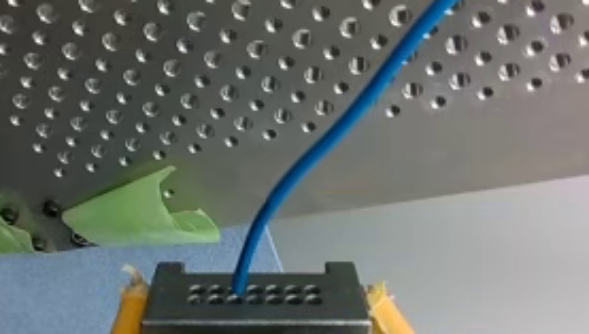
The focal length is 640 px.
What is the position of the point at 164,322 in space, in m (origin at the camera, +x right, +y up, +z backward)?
(-0.023, -0.027, -0.109)

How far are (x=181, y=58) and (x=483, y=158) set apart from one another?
158 millimetres

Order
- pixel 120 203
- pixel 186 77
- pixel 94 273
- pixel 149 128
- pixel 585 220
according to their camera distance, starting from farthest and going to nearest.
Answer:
pixel 94 273, pixel 585 220, pixel 120 203, pixel 149 128, pixel 186 77

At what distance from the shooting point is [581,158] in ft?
1.081

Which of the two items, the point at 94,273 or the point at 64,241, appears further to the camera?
the point at 94,273

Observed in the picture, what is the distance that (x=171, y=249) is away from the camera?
16.19 inches

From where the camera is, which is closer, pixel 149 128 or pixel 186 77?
pixel 186 77

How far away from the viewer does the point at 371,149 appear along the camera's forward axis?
0.329m

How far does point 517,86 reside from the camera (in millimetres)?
297

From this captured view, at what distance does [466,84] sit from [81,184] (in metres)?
0.209

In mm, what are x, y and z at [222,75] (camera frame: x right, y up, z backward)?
(-33, 42, -295)

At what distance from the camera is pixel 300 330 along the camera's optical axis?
0.363 ft

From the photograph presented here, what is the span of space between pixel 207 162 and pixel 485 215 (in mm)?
161

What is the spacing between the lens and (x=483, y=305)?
45.3cm

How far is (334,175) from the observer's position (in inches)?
13.53

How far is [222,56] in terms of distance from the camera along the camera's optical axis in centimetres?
28.9

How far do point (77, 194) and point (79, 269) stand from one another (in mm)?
94
